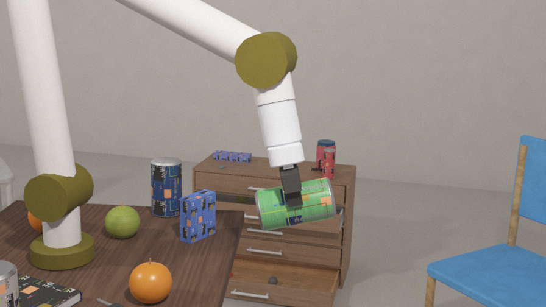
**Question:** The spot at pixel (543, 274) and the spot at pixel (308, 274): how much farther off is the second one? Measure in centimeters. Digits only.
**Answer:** 95.1

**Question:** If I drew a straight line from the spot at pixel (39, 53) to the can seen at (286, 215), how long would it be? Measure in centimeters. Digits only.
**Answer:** 47.9

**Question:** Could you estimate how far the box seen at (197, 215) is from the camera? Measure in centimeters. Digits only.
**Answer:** 121.3

